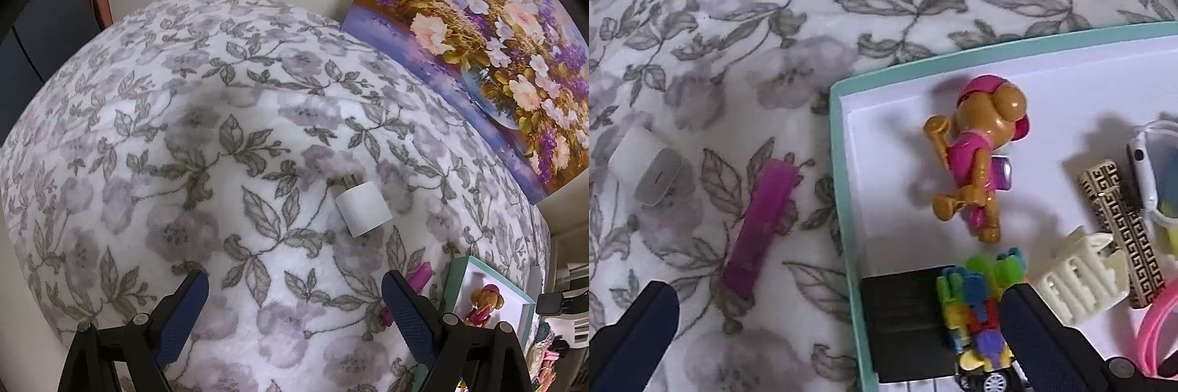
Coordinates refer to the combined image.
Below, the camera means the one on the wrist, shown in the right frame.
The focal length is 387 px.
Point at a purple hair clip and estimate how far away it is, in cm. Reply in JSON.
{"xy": [761, 218], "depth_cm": 21.7}
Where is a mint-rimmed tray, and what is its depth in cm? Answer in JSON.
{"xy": [844, 206], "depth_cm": 19.0}
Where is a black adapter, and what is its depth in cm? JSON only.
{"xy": [906, 322], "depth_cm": 15.7}
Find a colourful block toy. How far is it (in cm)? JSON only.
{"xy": [976, 311], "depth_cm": 12.7}
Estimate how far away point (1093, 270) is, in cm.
12.3
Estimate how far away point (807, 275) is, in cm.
20.8
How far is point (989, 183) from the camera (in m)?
0.17
